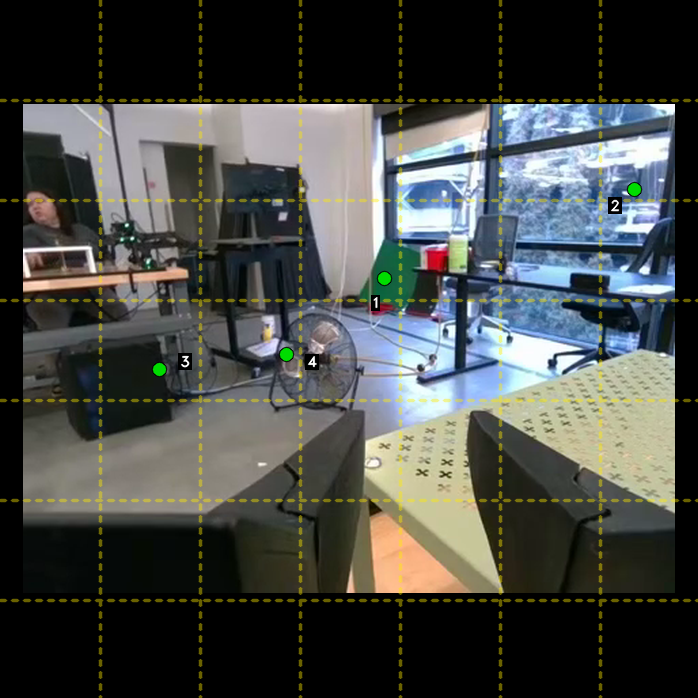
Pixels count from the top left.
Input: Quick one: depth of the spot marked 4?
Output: It's roughly 2.70 m from the lens.
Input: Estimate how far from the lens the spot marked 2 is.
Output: 3.19 m from the camera.
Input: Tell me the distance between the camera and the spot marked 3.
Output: I'd estimate 2.56 m.
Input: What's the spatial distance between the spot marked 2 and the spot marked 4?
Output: Roughly 2.87 m.
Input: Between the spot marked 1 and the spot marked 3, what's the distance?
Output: Around 3.24 m, point to point.
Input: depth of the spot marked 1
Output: Looks like 5.26 m.
